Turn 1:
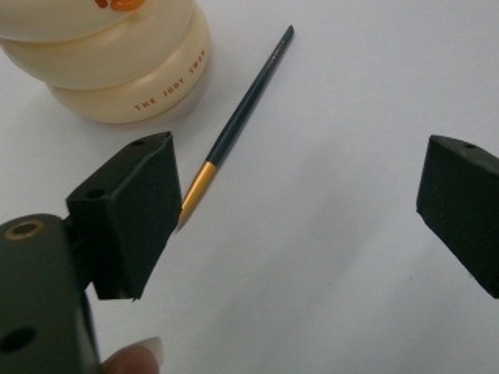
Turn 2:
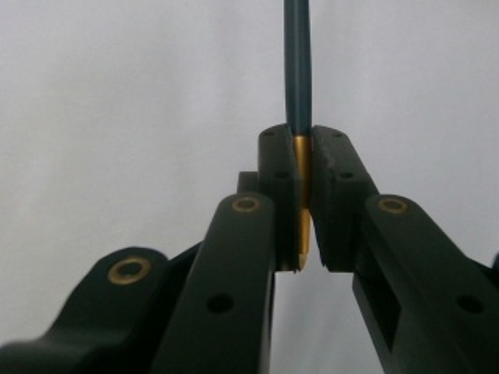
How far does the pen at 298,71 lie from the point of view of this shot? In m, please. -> 0.095 m
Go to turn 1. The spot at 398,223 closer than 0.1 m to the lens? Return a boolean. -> False
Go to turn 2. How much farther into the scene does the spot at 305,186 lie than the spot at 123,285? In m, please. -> 0.037 m
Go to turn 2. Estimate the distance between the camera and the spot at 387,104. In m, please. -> 0.167 m
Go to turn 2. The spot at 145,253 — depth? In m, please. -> 0.072 m
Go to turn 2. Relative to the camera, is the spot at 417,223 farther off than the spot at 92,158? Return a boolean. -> False
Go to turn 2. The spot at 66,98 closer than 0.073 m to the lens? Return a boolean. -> False
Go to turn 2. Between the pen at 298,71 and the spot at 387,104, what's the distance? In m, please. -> 0.093 m
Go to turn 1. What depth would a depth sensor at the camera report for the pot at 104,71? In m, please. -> 0.168 m
